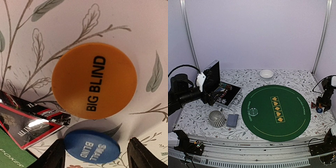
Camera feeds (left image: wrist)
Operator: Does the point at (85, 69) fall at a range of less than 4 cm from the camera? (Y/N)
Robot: N
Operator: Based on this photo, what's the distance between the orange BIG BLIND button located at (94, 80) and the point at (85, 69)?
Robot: Around 0.8 cm
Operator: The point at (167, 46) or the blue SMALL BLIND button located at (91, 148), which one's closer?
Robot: The point at (167, 46)
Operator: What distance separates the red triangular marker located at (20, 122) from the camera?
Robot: Around 7.3 cm
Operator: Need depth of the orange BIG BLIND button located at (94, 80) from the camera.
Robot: Around 6.3 cm
